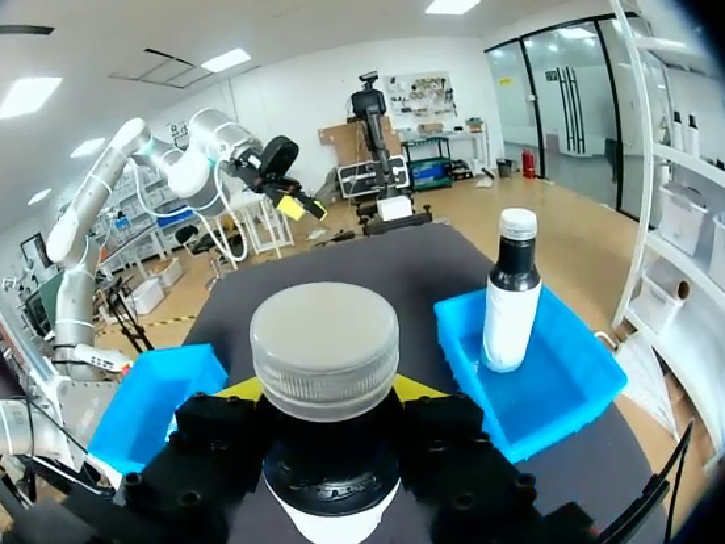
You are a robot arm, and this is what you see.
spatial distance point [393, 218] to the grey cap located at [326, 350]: 2.57m
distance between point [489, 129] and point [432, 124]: 1.11m
